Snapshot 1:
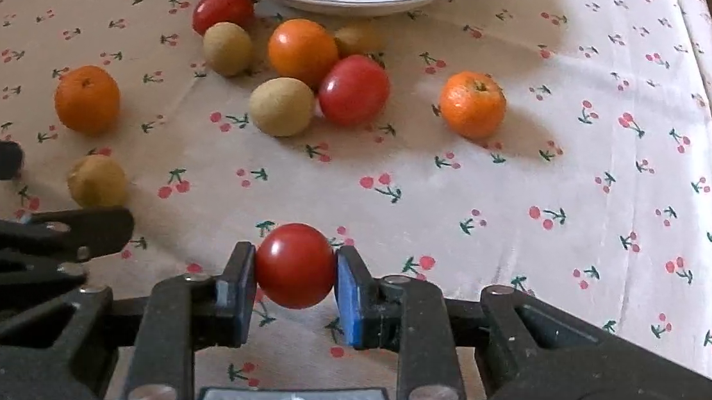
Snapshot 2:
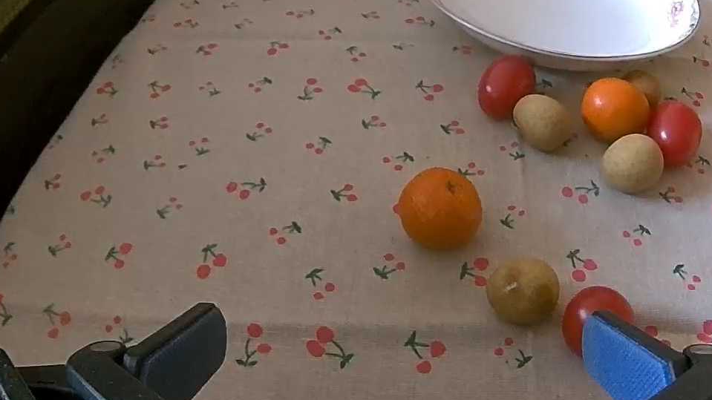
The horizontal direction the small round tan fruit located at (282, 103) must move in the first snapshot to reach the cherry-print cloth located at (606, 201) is right.
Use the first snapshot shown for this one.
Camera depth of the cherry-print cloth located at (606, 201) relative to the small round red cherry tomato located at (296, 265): farther.
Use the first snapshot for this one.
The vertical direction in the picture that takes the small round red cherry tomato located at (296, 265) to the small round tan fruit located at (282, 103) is up.
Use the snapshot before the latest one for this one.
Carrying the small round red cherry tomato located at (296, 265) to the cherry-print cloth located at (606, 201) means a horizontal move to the right in the frame.
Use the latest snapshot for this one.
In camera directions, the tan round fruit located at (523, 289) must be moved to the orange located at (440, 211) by 1 inch left, 1 inch up and 1 inch forward.
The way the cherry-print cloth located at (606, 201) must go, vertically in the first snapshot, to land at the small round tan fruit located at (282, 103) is up.
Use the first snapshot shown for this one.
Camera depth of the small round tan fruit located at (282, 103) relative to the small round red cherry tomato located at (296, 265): farther.
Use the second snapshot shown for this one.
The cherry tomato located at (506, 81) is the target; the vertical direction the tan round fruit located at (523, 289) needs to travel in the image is up.
